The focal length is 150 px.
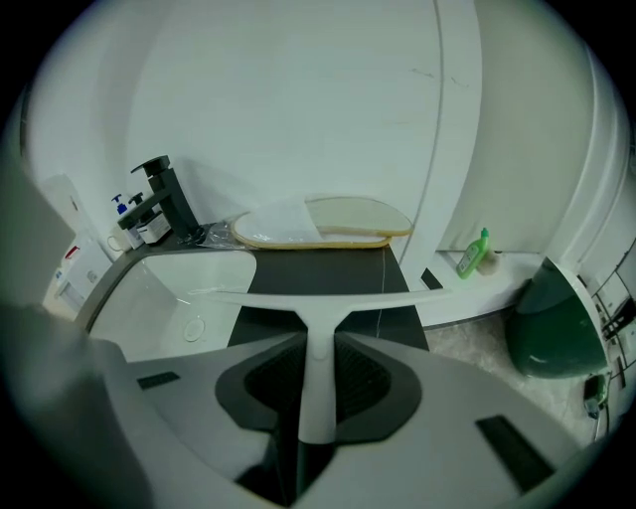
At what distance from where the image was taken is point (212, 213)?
307mm

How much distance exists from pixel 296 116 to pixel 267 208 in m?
0.176

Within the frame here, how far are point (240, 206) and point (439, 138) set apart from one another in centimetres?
41.7

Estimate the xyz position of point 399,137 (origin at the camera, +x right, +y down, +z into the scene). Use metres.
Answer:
(0.136, -0.200, 0.200)

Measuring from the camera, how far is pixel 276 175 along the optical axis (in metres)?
0.257

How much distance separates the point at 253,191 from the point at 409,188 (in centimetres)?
31.0

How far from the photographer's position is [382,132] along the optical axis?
199mm

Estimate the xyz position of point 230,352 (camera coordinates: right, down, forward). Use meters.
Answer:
(-0.049, 0.053, 0.065)

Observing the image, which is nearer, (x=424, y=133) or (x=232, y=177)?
(x=424, y=133)

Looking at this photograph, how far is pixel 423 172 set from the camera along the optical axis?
0.231 m

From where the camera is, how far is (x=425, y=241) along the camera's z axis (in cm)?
32.3

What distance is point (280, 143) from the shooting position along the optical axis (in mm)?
222

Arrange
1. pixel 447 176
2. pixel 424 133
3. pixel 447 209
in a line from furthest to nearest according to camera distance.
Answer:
pixel 447 209, pixel 447 176, pixel 424 133

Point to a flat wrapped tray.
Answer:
[318, 224]

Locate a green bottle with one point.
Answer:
[476,254]

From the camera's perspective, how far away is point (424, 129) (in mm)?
183

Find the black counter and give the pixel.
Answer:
(328,269)

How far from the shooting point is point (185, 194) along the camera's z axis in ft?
0.909

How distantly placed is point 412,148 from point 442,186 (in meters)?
0.103

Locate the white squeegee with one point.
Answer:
[316, 383]

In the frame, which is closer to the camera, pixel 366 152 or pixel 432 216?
pixel 366 152

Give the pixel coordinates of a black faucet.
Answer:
[170,200]

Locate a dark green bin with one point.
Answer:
(552, 329)
